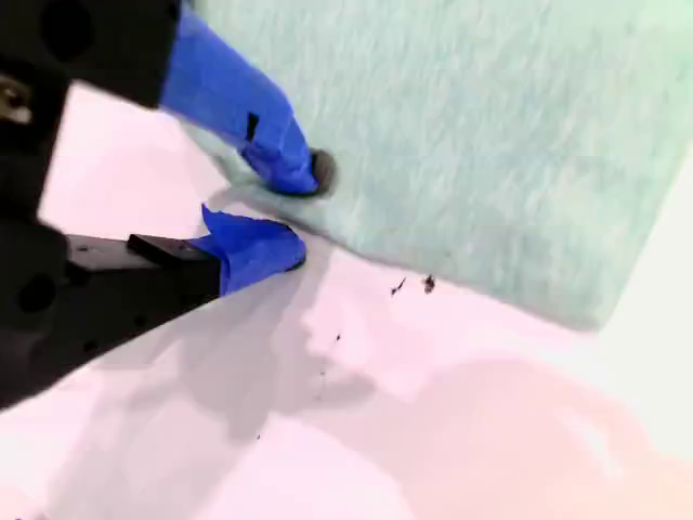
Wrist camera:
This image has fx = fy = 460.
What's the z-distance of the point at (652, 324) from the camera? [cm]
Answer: About 10.5 cm
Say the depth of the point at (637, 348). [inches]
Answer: About 4.1 in
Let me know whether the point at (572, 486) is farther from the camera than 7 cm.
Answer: Yes
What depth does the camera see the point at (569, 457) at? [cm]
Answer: About 10.2 cm
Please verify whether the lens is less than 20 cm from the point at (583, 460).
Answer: Yes
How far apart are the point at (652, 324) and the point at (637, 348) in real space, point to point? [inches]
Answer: About 0.3 in
